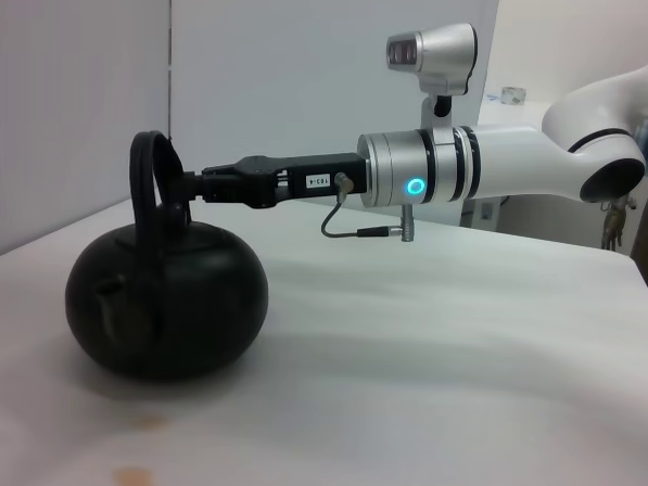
<question>Measure the straight-line distance from pixel [528, 8] to pixel [524, 411]. Measure in centimeters. Round it.</question>
<answer>approx. 237 cm</answer>
<question>does pixel [528, 8] exceed 160 cm in distance from the camera
(yes/no)</question>
<answer>yes</answer>
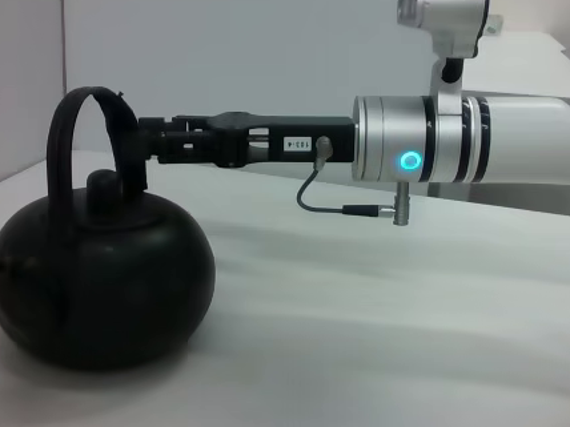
<question>Measure the straight-line distance from pixel [394, 350] to pixel [28, 421]. Measure in centimeters. Round it.</question>
<answer>approx. 23 cm</answer>
<question>does pixel [394, 350] exceed 30 cm in distance from the camera
(yes/no)</question>
<answer>yes</answer>
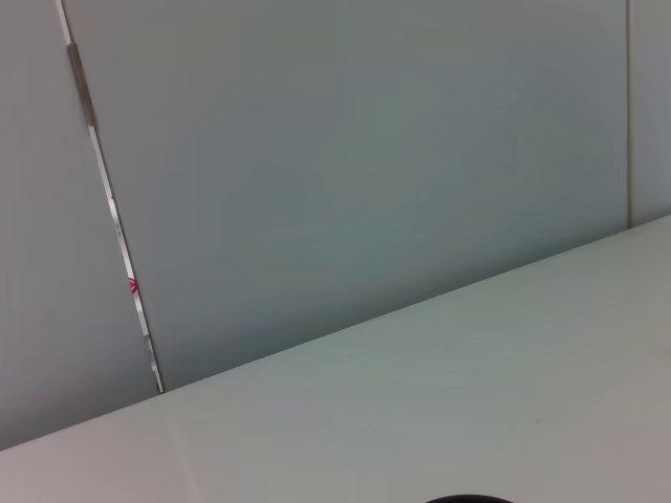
<question>Measure the straight-line distance from pixel [517, 482] to pixel [662, 476]. Measure in centimeters. Round it.</question>
<answer>approx. 6 cm</answer>
<question>does pixel [546, 183] exceed 70 cm in distance from the camera
(yes/no)</question>
<answer>no</answer>
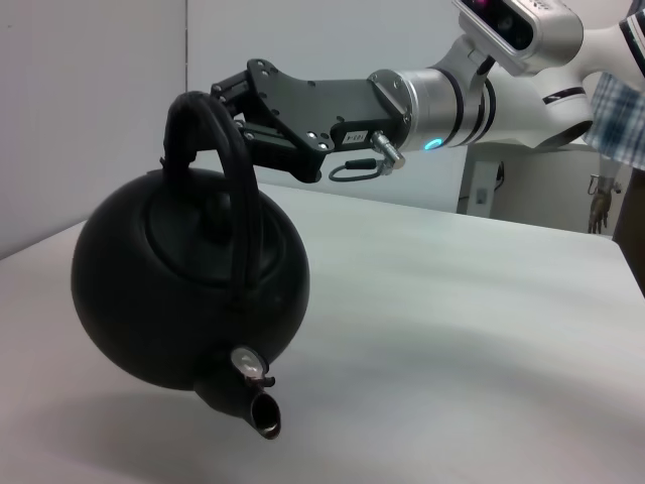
<question>Measure the straight-line distance from pixel [477, 65] to pixel [105, 137]. Measure in centimeters. Round it.</question>
<answer>approx. 48 cm</answer>
<question>does pixel [568, 445] exceed 60 cm in distance from the camera
(yes/no)</question>
<answer>no</answer>
